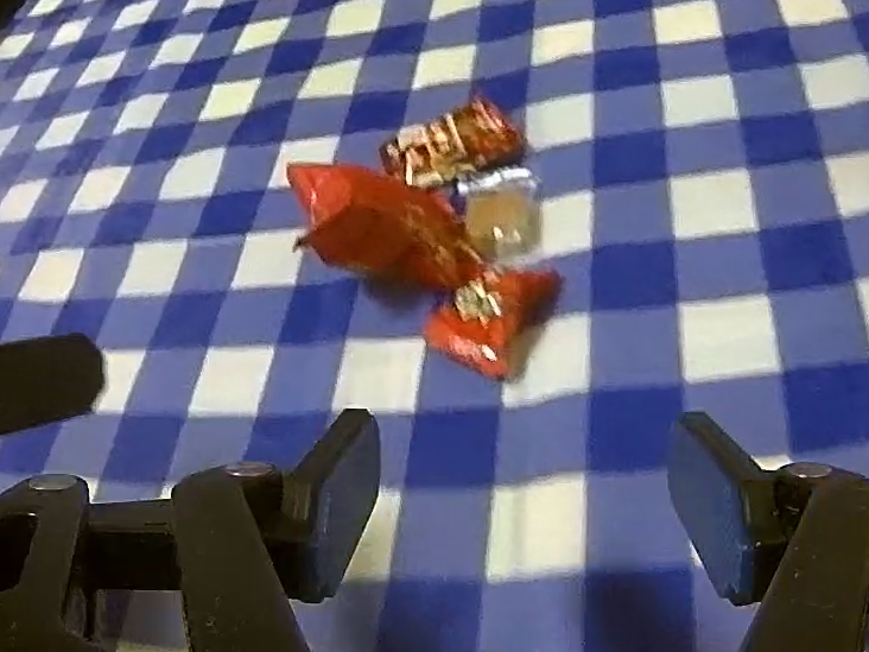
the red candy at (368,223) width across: 3.2 centimetres
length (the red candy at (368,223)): 6.2 centimetres
